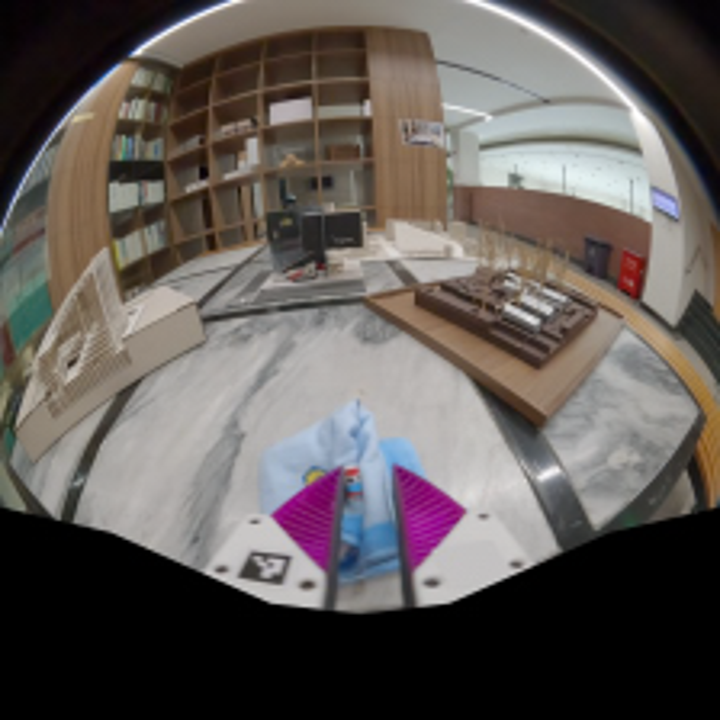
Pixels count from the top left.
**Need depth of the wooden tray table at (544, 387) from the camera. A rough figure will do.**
It's roughly 33 centimeters from the lens.

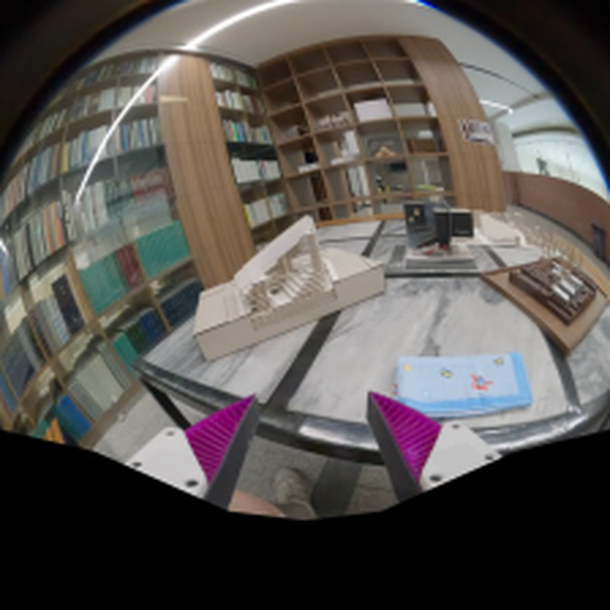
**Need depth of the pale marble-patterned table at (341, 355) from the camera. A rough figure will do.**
It's roughly 49 centimeters from the lens.

